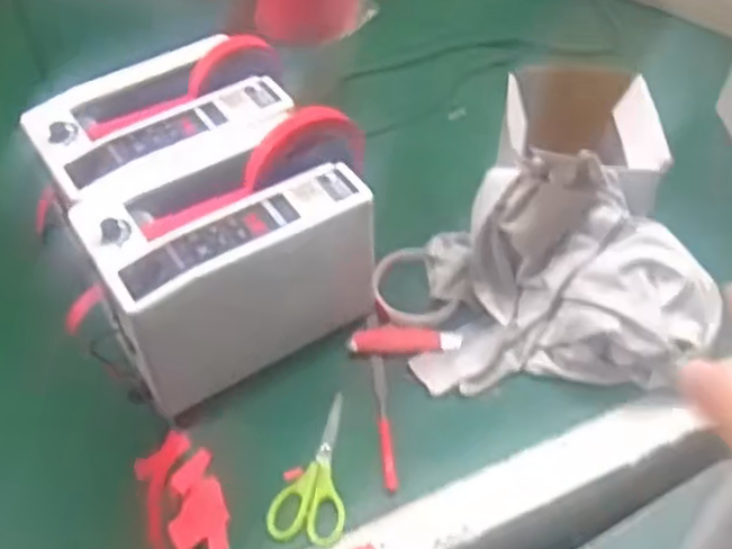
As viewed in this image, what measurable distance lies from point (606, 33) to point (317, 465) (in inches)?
24.92

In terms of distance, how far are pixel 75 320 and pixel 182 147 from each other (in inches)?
6.52

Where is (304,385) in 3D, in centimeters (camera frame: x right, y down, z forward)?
(-5.3, 9.4, 66.3)

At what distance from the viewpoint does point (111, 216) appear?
0.598m

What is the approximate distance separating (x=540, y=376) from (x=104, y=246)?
0.368 m

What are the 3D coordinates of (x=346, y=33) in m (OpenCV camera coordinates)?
(-0.024, -0.309, 0.998)

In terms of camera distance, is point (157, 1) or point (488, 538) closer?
point (488, 538)

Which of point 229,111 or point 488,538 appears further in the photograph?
point 229,111

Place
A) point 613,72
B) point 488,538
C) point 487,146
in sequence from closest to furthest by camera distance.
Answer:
point 488,538
point 613,72
point 487,146

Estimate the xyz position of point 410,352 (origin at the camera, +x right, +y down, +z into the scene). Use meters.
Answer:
(0.039, 0.068, 0.681)

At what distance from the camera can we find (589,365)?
641 mm

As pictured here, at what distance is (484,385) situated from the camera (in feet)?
2.165

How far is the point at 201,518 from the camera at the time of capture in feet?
1.974

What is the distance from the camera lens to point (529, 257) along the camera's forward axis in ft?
2.164

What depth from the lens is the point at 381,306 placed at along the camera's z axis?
2.352 ft

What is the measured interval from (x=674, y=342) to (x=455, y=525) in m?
0.220

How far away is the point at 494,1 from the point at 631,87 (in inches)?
11.48

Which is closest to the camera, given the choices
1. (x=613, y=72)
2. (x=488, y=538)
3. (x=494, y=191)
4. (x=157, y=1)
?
(x=488, y=538)

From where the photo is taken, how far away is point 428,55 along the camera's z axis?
0.993 m

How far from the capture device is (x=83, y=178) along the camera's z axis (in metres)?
0.639

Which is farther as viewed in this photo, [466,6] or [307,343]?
[466,6]

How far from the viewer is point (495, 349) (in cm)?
67.0

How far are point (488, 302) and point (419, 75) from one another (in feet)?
1.259
